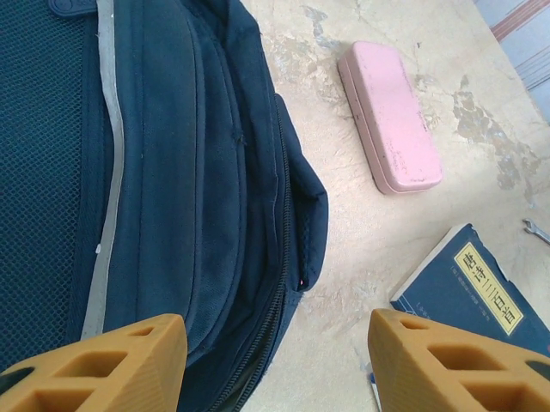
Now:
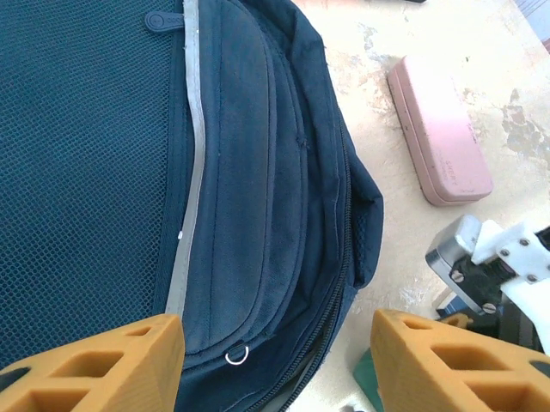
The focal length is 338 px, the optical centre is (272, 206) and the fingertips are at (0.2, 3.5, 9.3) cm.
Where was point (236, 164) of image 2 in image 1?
[162, 166]
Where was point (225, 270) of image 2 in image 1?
[152, 284]
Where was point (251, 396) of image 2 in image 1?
out of view
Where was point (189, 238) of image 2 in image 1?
[107, 252]
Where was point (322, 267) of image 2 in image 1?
[265, 271]
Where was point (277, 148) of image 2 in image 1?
[207, 147]
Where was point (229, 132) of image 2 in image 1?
[153, 130]
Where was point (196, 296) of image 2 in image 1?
[118, 316]
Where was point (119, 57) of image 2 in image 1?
[17, 45]
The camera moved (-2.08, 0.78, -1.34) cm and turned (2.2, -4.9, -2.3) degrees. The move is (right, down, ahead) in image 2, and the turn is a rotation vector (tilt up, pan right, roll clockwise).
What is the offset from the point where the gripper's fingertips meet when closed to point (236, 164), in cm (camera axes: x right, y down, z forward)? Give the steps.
In image 1: (162, 166)
Lens distortion: small
Corrected for the turn = (162, 166) rotated by (-2.2, 4.9, 2.3) degrees = (195, 176)
Disparity in x = 195 - 236 = -41 px
Pixels from centre = 195 - 272 = -77 px
Depth = (focal length * move right - pixels from centre * move ahead) / disparity = (338 * (-2.08) - (-77) * (-1.34)) / (-41) = (-703.04 - 103.18) / (-41) = -806.22 / (-41) = 19.7 cm
Right of the camera = (x - centre x) * depth / focal length = (236 - 272) * 19.7 / 338 = -2.1 cm
Down from the camera = (y - centre y) * depth / focal length = (164 - 206) * 19.7 / 338 = -2.4 cm
Offset = (right, down, depth) - fingertips = (-2.1, -2.4, 19.7) - (0.2, 3.5, 9.3) = (-2.3, -5.9, 10.4) cm
Is that point where the fingertips would close? no
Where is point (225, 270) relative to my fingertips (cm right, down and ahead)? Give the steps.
In image 1: (152, 284)
Lens distortion: small
Corrected for the turn = (152, 284) rotated by (-2.2, 4.9, 2.3) degrees = (180, 291)
Disparity in x = 180 - 225 = -45 px
Pixels from centre = 180 - 272 = -92 px
Depth = (focal length * move right - pixels from centre * move ahead) / disparity = (338 * (-2.08) - (-92) * (-1.34)) / (-45) = (-703.04 - 123.28) / (-45) = -826.32 / (-45) = 18.4 cm
Right of the camera = (x - centre x) * depth / focal length = (225 - 272) * 18.4 / 338 = -2.6 cm
Down from the camera = (y - centre y) * depth / focal length = (270 - 206) * 18.4 / 338 = 3.5 cm
Offset = (right, down, depth) - fingertips = (-2.6, 3.5, 18.4) - (0.2, 3.5, 9.3) = (-2.8, 0.0, 9.1) cm
Is that point where the fingertips would close? no
